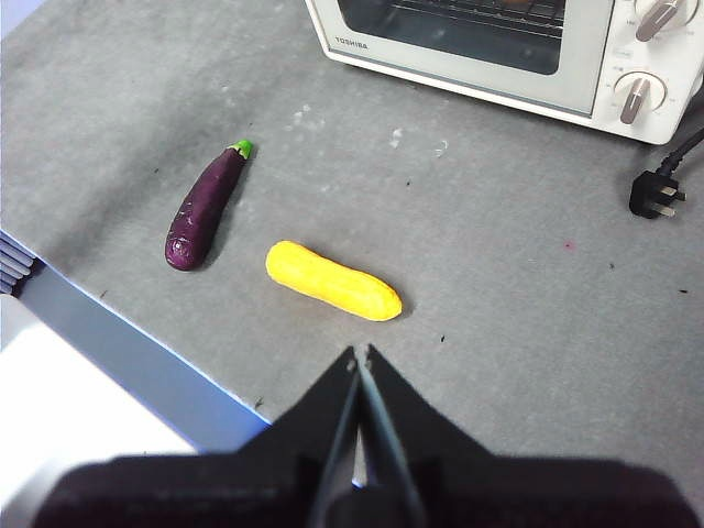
Input: Figure out whether the spot at (636, 88) or the spot at (340, 474) is nearer the camera.
Output: spot at (340, 474)
Input: is there an eggplant here
Output: yes
Input: Let me know the depth of the spot at (347, 254). Use centimeters.
Output: 46.0
Input: Where in the image do you see an oven, and how far from the camera (in centimeters)?
Output: (516, 43), 41.2 cm
